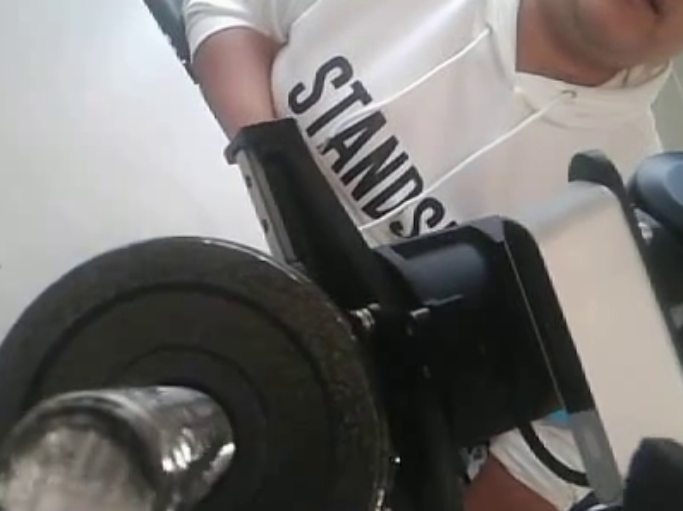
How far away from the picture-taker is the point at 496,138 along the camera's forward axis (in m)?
0.764

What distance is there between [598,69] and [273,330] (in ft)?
2.098

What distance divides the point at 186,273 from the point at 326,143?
0.667 meters

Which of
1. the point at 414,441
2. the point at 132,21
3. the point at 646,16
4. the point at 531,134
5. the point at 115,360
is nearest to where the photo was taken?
the point at 115,360

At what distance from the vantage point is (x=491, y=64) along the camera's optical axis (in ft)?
2.505

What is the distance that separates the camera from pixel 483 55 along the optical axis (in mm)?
765

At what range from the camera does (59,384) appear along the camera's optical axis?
0.493ft

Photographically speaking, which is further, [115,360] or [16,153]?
[16,153]

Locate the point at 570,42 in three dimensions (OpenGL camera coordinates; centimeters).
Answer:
(18.8, 17.6, -71.6)

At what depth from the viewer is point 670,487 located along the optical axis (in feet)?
0.355

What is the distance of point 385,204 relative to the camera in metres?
0.799

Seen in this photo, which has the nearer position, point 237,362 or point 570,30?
point 237,362

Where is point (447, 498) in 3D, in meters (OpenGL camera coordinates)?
(0.025, -0.057, -0.200)

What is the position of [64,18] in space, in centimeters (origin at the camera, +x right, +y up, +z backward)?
(-15.3, 13.1, -46.3)

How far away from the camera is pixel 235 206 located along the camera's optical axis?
0.556 m

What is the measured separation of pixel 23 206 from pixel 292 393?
0.231 meters

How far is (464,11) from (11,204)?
0.543m

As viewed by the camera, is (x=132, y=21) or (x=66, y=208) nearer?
(x=66, y=208)

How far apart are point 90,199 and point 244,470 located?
0.271 metres

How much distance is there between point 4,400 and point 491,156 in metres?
0.655

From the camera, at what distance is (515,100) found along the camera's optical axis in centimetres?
75.9

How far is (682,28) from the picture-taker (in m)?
0.651

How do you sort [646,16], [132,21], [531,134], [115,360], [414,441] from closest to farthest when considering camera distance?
[115,360]
[414,441]
[132,21]
[646,16]
[531,134]
